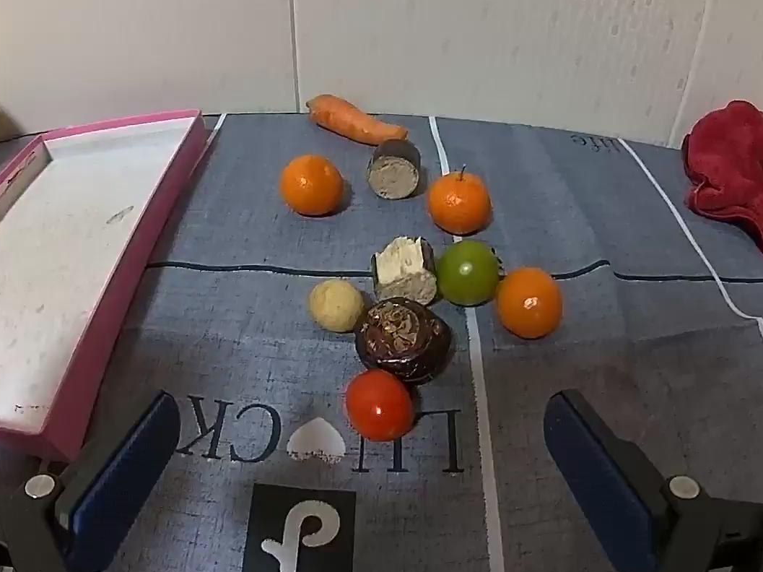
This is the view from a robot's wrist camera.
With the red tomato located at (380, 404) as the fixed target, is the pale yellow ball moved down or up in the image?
Down.
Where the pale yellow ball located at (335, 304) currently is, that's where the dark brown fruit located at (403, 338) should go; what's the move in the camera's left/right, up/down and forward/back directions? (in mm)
31 millimetres to the left; 13 millimetres up; 16 millimetres forward.
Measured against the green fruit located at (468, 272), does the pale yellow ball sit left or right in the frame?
Left.
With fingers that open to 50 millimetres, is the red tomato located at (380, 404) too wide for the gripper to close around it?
No.
